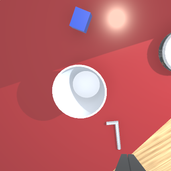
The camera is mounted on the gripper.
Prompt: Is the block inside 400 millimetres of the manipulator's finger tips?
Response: Yes.

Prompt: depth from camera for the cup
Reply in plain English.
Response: Its depth is about 363 millimetres.

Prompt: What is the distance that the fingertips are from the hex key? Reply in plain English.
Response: 270 millimetres, roughly.

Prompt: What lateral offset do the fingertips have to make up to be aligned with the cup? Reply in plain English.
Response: 82 millimetres to the left, roughly.

